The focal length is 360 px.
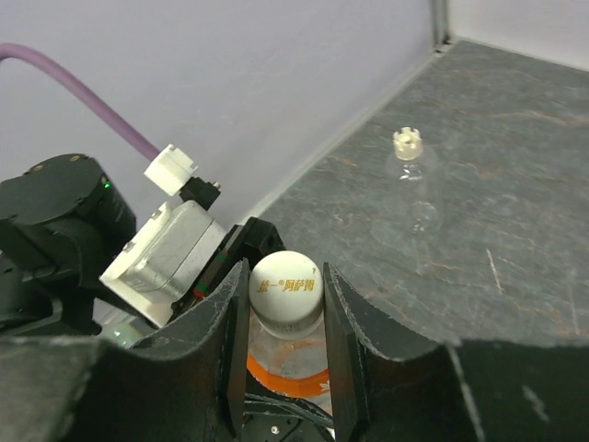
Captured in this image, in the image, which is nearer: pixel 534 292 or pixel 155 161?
pixel 155 161

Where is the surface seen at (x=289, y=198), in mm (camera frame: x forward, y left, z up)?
(708, 7, 46)

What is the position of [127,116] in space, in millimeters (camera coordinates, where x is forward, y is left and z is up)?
(541, 251, 160)

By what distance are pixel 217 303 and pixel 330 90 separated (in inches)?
27.90

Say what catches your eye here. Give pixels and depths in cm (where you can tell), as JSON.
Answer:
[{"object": "white bottle cap", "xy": [285, 284], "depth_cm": 12.4}, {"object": "tiny clear bottle", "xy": [410, 164]}]

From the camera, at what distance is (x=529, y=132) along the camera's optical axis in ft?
1.921

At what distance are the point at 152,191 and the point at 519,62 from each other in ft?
2.369

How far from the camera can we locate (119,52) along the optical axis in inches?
19.33

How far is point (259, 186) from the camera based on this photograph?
76.7cm

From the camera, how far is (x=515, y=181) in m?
0.550

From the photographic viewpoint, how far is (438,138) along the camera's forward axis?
2.127 ft

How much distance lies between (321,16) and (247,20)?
149mm

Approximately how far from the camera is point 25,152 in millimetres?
491

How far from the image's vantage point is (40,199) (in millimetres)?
202

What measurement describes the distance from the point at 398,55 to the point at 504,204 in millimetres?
437

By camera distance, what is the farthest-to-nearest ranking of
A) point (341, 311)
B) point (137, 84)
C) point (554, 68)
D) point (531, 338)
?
point (554, 68), point (137, 84), point (531, 338), point (341, 311)

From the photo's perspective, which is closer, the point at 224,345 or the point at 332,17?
the point at 224,345

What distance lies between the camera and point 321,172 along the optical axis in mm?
711
